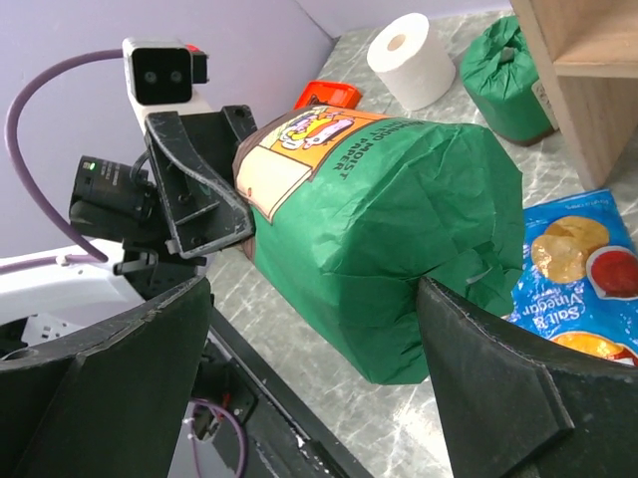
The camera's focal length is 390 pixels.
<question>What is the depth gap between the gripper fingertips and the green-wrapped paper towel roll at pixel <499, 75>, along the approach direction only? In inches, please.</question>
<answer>approximately 13.5 in</answer>
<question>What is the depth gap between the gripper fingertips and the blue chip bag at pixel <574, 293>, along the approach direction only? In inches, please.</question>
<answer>approximately 4.7 in</answer>
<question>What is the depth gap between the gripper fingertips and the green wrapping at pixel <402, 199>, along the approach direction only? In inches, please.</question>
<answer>approximately 0.5 in</answer>
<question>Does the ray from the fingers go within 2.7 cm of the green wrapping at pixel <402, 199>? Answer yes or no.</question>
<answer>no</answer>
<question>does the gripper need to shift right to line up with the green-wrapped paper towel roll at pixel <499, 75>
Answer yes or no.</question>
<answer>yes</answer>
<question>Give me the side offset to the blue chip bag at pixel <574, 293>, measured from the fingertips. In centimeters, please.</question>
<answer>right: 24.5 cm</answer>
